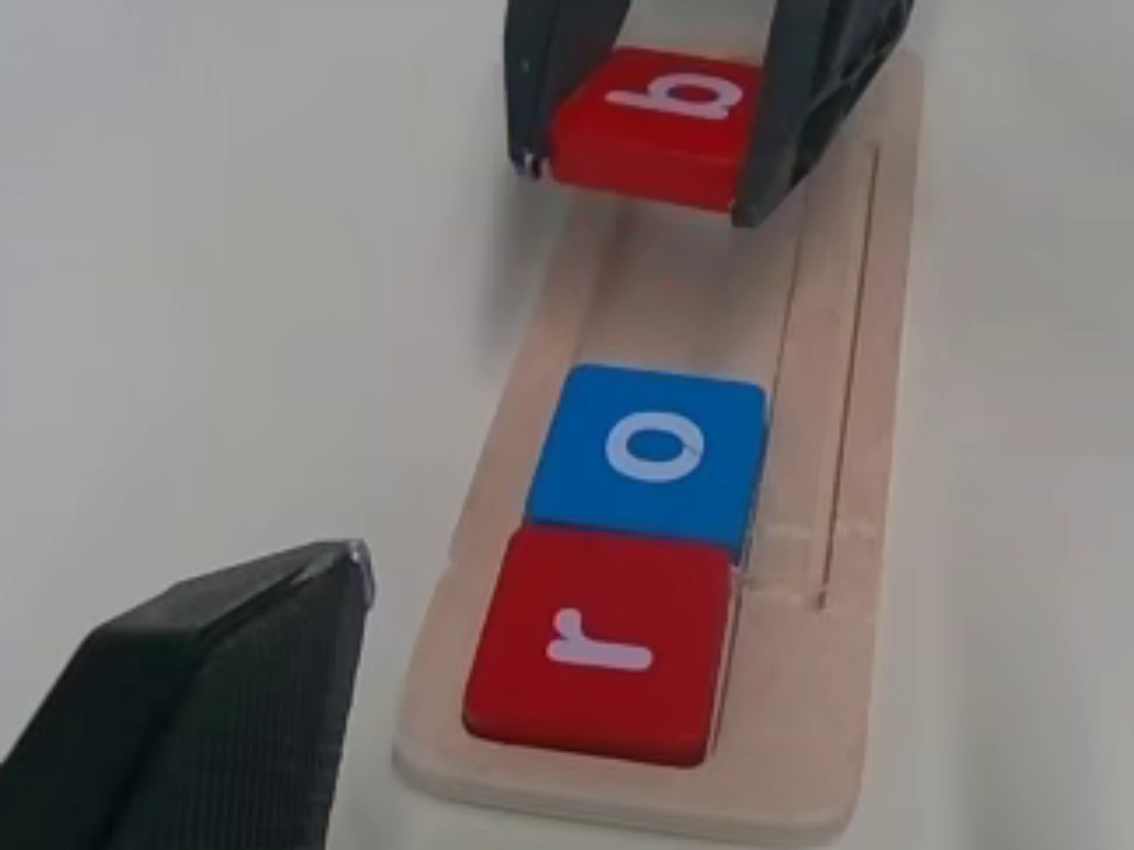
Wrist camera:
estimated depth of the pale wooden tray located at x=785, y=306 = 0.23 metres.
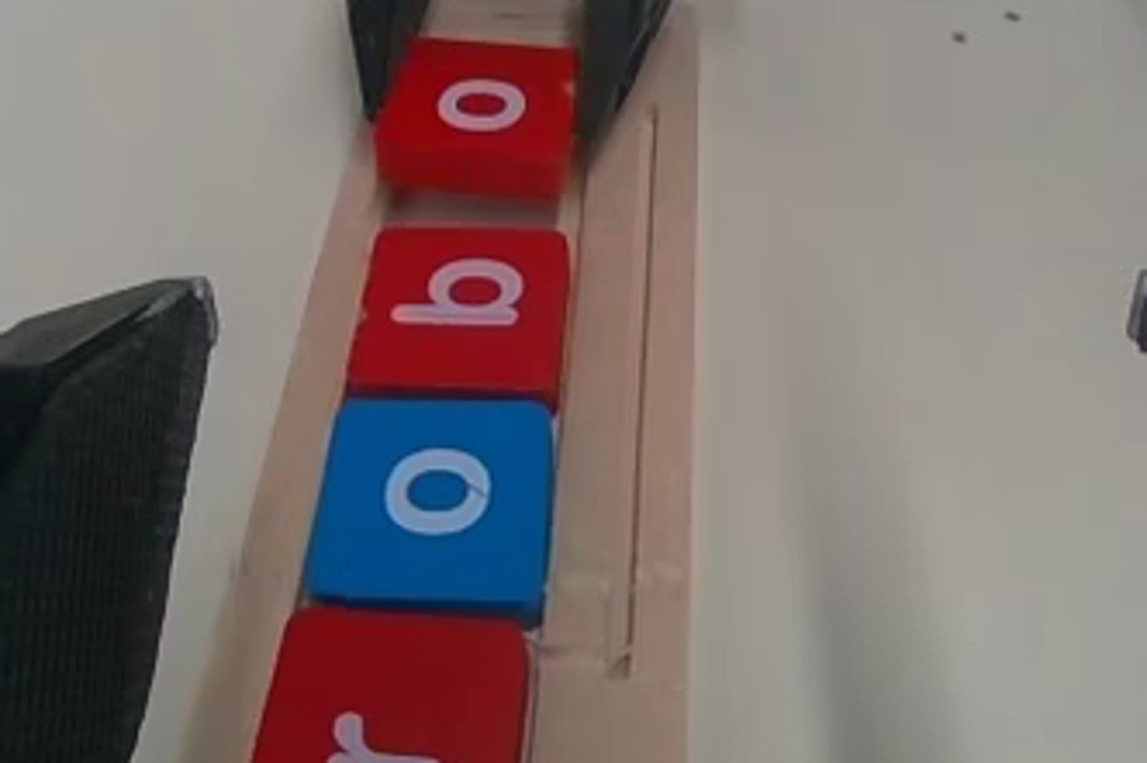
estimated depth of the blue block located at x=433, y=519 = 0.18 metres.
